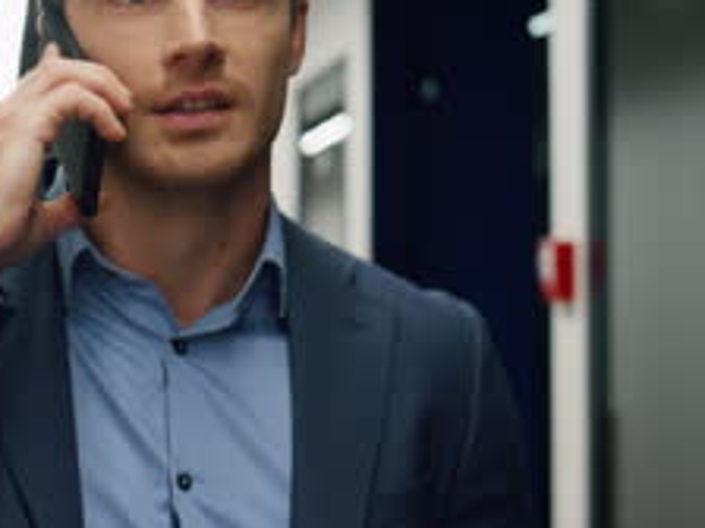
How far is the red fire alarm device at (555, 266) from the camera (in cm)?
287.1
